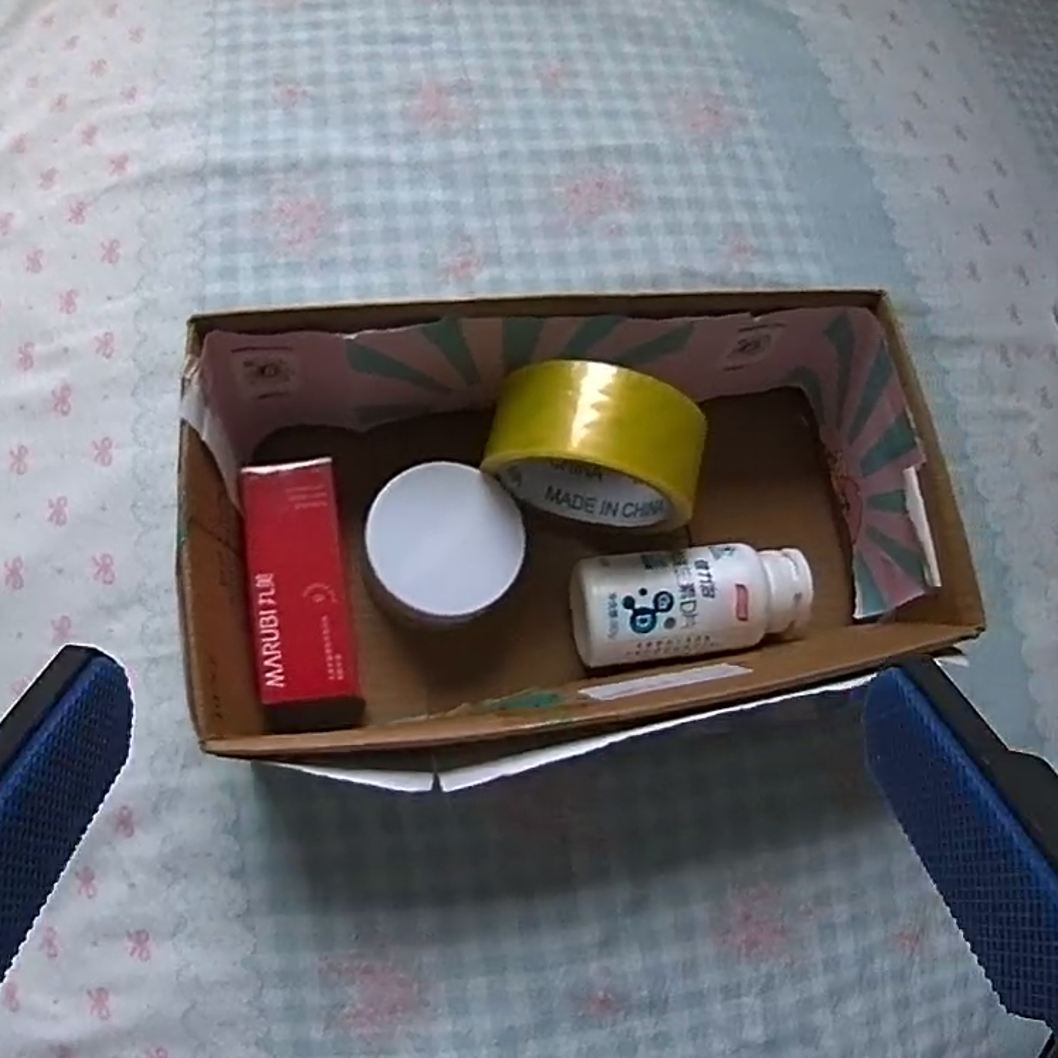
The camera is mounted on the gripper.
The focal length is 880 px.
From the camera's view, the space between the white pill bottle seen at (683, 604) and the white-lidded jar lies on which side of the white-lidded jar, right or left?
=> right
Discarding the one that sits lower in the picture, which of the white pill bottle seen at (683, 604) or the yellow tape roll is kept?
=> the yellow tape roll
After a quarter turn counterclockwise, is the white-lidded jar above or below the white pill bottle seen at (683, 604)?
=> below
